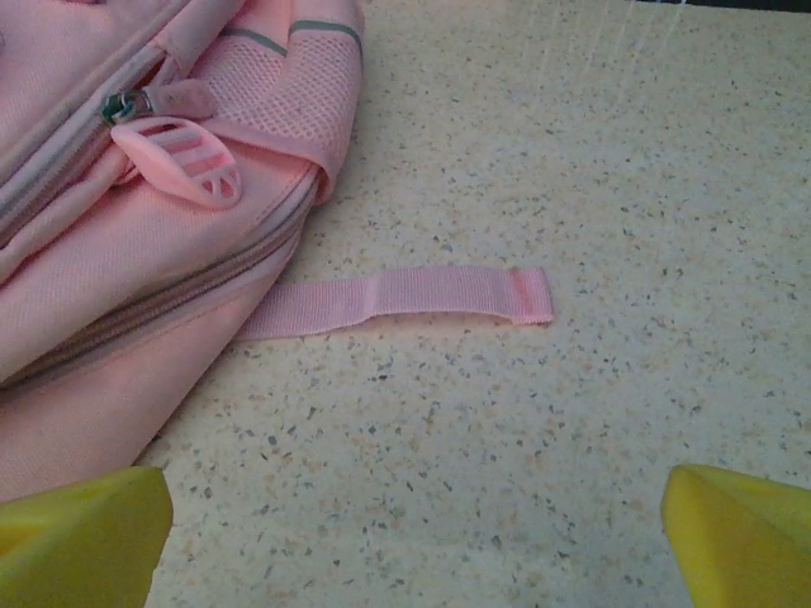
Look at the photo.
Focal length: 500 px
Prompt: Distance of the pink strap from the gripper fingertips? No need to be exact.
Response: Approximately 12 cm.

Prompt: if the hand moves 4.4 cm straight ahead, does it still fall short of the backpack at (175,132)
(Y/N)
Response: Y

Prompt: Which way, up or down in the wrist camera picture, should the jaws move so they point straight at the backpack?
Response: The answer is up.

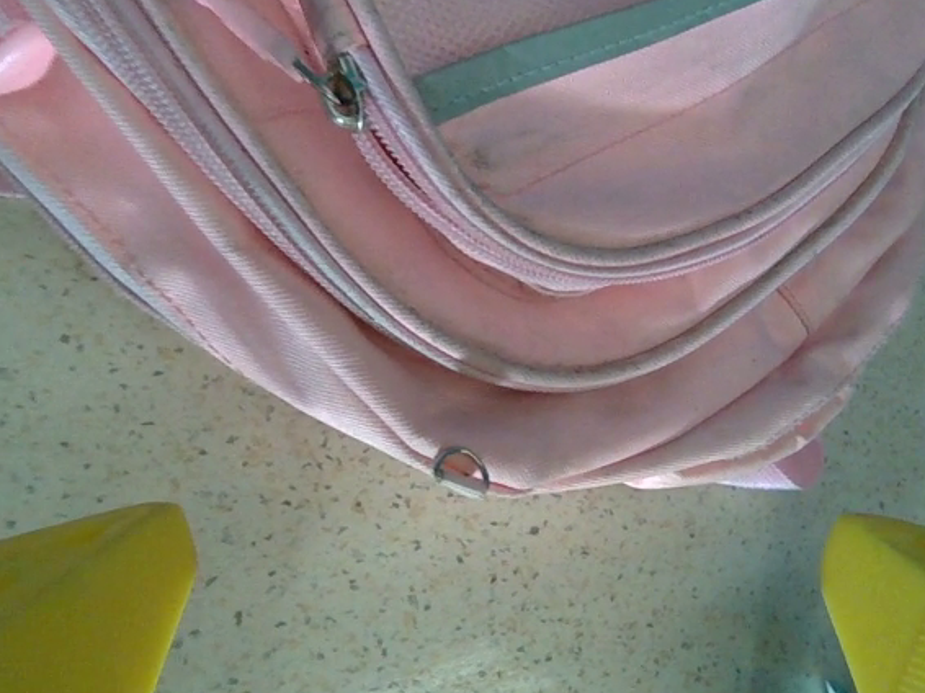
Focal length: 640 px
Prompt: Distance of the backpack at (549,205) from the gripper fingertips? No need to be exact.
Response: Approximately 7 cm.

